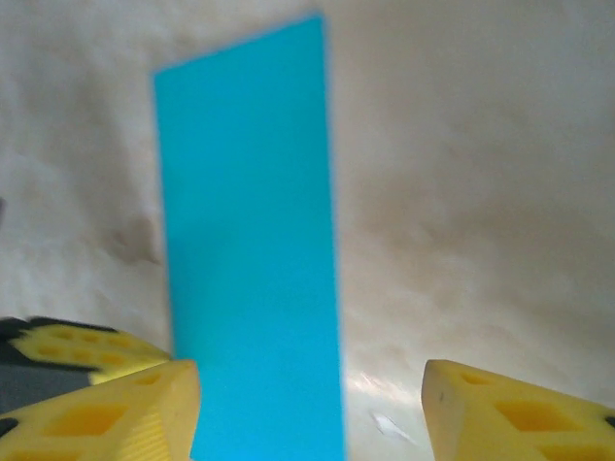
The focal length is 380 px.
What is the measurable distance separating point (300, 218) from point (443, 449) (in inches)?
3.64

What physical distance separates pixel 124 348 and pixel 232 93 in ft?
0.415

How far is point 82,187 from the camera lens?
0.243 m

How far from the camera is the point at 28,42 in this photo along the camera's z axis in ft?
0.867

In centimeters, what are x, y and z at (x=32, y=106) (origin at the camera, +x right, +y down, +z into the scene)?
(-19.5, -8.8, 27.1)

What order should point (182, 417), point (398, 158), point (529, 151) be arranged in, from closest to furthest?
1. point (182, 417)
2. point (529, 151)
3. point (398, 158)

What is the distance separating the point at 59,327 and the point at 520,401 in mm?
191

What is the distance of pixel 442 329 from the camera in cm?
12.4

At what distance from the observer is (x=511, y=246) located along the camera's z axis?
110mm

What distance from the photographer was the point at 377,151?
0.131 meters

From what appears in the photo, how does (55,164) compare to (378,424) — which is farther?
(55,164)

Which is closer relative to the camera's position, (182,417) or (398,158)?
(182,417)

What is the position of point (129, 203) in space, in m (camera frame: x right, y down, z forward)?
(-0.100, -0.015, 0.214)

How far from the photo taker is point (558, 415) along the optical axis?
0.066m

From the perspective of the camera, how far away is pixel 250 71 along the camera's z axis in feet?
0.519

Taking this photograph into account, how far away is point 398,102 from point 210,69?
91 mm

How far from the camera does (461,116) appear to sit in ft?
0.377

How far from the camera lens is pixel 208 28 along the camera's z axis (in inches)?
6.66

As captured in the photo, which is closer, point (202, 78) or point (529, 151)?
point (529, 151)

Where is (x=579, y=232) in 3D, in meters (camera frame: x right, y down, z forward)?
(0.073, 0.001, 0.101)

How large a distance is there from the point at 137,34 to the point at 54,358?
6.31 inches

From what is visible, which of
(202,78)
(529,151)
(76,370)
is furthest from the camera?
(202,78)

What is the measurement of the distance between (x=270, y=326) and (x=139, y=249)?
0.097m
